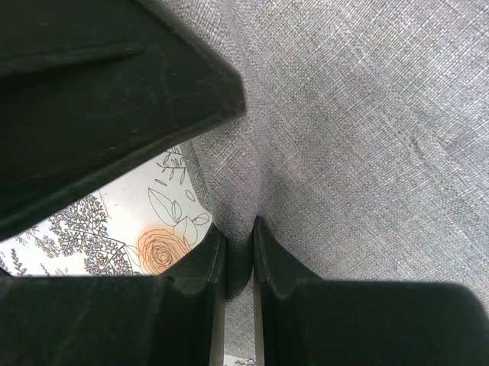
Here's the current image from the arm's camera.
The napkin at (238, 255) sits 1.2in from the gripper's fingertips.
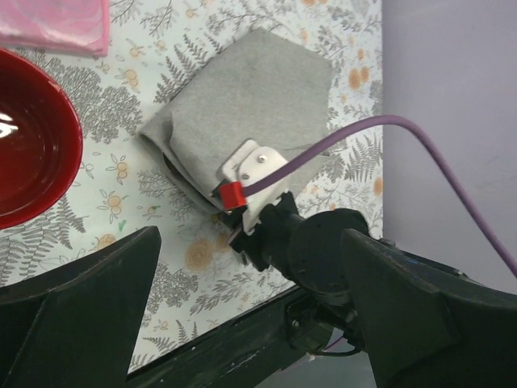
The red bowl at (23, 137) sits 8.9in from the gripper's fingertips.
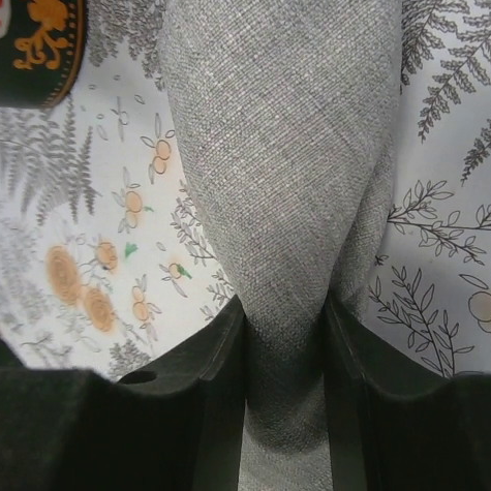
The mug at (23, 43) sits 6.7in from the gripper's fingertips.
